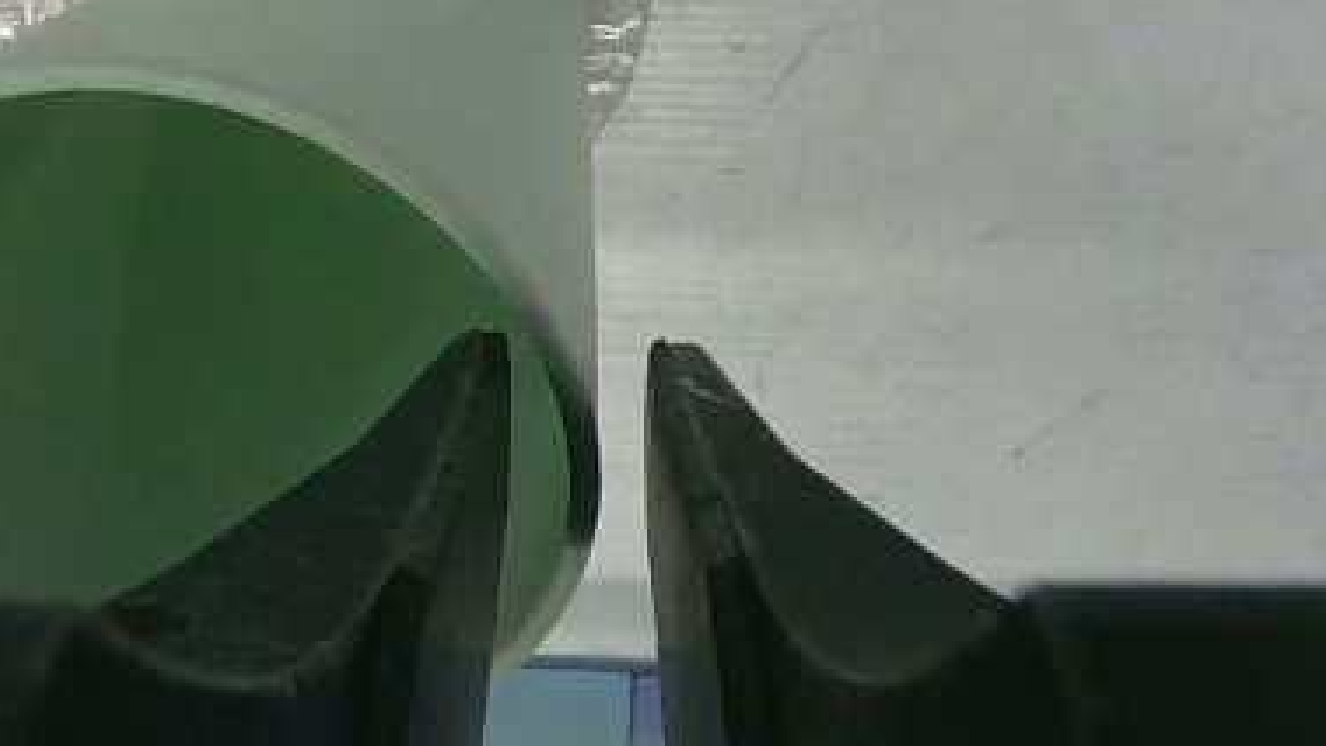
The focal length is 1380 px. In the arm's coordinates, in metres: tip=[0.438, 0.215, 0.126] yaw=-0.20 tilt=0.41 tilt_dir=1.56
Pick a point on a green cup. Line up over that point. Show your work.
Green cup: pixel (120, 278)
Where the gripper would land: (570, 361)
Offset right in the image ≈ -0.067 m
Offset up in the image ≈ -0.014 m (measured in the arm's xy plane; from this camera angle, the point appears above the landing spot)
Image right, in the arm's axes = (cos(yaw), sin(yaw)) = (cos(-0.20), sin(-0.20)) = (0.980, -0.199)
Image up, in the arm's axes = (-sin(yaw), cos(yaw)) = (0.199, 0.980)
Move = offset right · image right + offset up · image up = -0.067 · (0.980, -0.199) + (-0.014) · (0.199, 0.980) = (-0.068, 0.000) m
Goal = tip + move = (0.438, 0.215) + (-0.068, 0.000) = (0.370, 0.215) m
Distance to move = √((-0.068)² + 0.000²) = 0.068 m
Lined up to begin with (within 0.02 m)? 0.068 ≥ 0.02, so no
